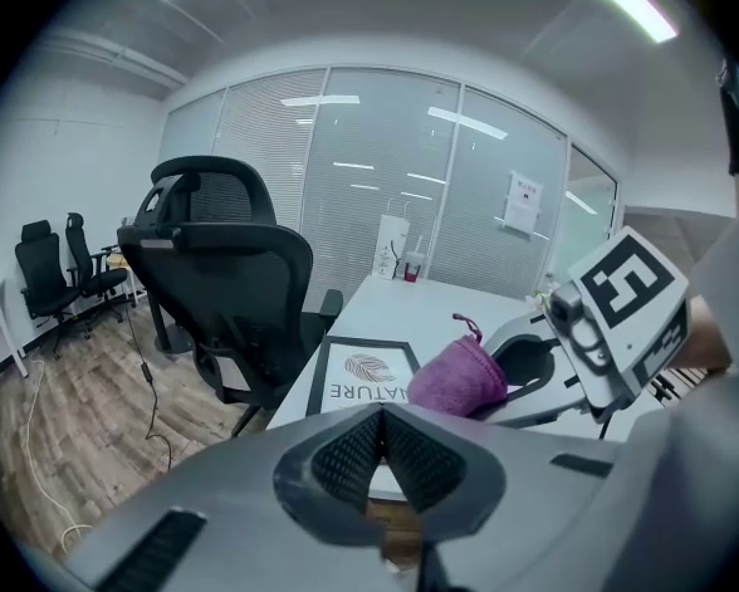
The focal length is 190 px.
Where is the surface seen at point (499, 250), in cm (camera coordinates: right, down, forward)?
(107.8, -39.3, 137.3)

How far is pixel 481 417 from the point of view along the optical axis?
0.404 ft

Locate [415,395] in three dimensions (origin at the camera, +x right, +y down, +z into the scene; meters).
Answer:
(0.036, 0.078, 0.135)

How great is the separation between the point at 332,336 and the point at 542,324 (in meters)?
0.291

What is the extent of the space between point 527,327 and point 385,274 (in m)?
0.743

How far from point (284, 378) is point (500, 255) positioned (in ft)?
5.648

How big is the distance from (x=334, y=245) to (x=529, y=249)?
1.687 meters

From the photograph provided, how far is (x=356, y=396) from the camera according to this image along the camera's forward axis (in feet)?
0.676

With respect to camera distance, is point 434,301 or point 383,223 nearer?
point 434,301

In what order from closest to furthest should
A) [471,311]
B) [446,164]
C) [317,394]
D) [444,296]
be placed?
[317,394]
[471,311]
[444,296]
[446,164]

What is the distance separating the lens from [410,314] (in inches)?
19.67

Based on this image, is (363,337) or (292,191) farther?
(292,191)

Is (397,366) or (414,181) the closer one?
(397,366)

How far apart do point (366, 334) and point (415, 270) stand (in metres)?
0.582

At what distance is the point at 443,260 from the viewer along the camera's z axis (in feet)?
4.762

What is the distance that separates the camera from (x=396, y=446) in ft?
0.261

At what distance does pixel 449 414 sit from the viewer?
0.117 metres

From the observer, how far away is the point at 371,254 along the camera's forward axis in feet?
4.976

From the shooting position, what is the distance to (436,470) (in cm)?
5.2

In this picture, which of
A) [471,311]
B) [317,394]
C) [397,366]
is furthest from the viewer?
[471,311]

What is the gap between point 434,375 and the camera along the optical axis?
133 mm

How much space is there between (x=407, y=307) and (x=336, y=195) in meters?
1.245

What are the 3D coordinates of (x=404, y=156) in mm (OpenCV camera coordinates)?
(249, -1064, 1257)
